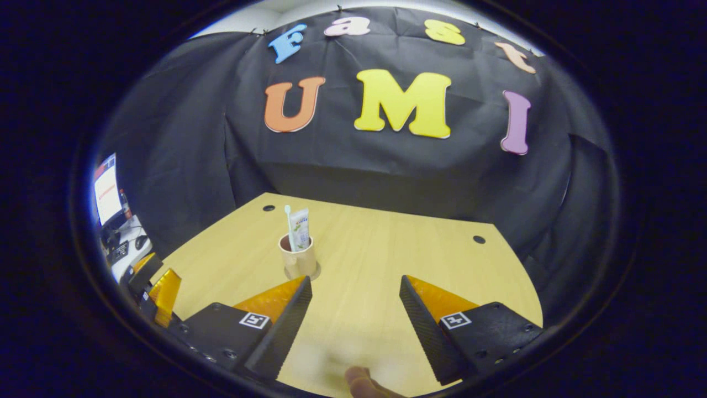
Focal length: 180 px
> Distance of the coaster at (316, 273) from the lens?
Close to 0.387m.
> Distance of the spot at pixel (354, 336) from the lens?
Close to 0.233m.
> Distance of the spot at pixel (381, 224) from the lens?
Close to 0.605m.
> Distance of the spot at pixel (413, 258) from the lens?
Close to 0.445m.
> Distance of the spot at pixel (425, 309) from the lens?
Close to 0.084m.
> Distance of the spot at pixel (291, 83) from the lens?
Close to 0.513m.
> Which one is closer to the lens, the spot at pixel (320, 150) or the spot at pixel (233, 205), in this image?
The closer one is the spot at pixel (320, 150).
